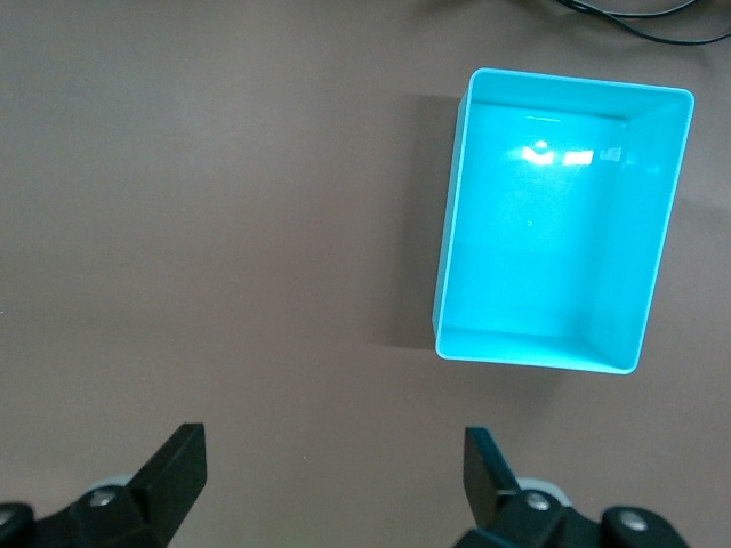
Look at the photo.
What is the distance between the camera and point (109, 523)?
3.8 inches
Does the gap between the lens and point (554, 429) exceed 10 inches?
Yes
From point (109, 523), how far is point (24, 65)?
26.4 inches
